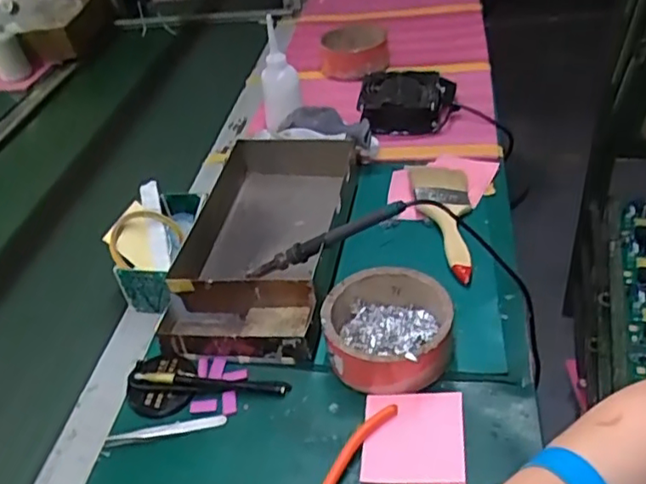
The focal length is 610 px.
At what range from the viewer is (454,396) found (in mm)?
545

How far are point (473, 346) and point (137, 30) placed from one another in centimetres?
108.8

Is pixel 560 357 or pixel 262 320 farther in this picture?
pixel 560 357

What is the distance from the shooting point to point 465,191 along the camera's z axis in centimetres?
78.1

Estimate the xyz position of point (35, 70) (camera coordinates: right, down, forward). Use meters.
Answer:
(-0.584, -0.349, 1.241)

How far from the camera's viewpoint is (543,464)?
31.9cm

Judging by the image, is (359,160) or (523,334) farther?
(359,160)

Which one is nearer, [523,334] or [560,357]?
[523,334]

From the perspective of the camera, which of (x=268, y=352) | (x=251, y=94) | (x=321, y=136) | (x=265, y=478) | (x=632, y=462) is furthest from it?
(x=251, y=94)

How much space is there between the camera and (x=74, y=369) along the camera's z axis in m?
0.628

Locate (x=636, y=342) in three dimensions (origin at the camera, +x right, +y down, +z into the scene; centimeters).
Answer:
(48.4, 15.6, 94.6)

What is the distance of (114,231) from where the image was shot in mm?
665

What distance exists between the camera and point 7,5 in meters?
1.157

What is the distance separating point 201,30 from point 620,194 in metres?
0.956

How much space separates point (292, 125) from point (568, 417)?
0.975 meters

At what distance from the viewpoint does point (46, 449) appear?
569 mm

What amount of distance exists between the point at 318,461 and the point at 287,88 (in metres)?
0.563

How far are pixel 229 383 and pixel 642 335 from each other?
688 mm

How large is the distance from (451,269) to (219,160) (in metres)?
0.400

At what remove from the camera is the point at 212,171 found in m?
0.898

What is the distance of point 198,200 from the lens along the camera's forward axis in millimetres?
735

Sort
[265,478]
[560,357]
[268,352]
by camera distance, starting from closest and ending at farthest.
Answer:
[265,478]
[268,352]
[560,357]

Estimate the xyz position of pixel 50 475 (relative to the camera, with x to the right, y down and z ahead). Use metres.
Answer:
(-0.245, 0.211, 0.550)
